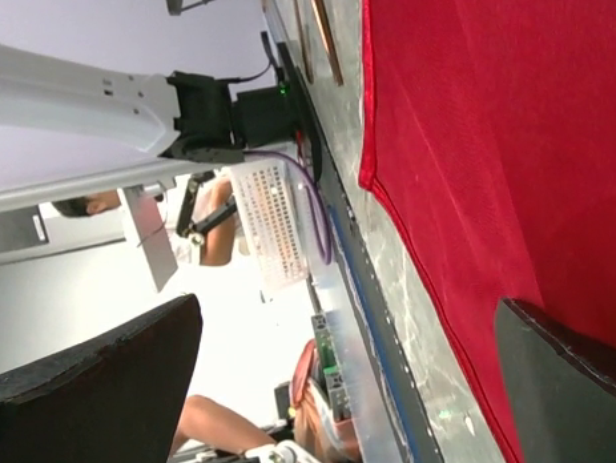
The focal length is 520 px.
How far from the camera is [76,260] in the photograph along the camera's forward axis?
3.469m

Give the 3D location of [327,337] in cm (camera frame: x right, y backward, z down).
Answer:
(3.8, -95.9, 19.4)

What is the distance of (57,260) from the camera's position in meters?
3.482

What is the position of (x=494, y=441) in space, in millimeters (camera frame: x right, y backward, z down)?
(71, -191, 80)

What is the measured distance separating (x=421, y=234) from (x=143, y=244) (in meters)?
1.044

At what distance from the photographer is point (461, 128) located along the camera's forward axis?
157mm

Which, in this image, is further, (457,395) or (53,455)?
(457,395)

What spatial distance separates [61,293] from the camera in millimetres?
3259

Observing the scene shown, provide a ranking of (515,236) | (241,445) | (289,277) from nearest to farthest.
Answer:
(515,236) → (241,445) → (289,277)

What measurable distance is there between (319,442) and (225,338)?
74.74 inches

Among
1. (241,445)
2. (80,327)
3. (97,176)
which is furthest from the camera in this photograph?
(80,327)

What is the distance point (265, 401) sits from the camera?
268.1 centimetres

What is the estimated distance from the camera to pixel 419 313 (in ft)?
0.861

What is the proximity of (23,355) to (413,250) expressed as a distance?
3197mm

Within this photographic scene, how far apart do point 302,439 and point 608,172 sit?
110.2 centimetres

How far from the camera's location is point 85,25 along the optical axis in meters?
0.786

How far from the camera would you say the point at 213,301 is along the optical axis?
3.017 meters

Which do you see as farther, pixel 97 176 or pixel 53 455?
pixel 97 176

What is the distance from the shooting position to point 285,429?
1133 millimetres

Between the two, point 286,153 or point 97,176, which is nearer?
point 286,153

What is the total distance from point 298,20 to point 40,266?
3.434 m

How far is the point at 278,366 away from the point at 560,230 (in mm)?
2747

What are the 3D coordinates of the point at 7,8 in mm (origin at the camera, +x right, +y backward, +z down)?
(-404, -756, -301)
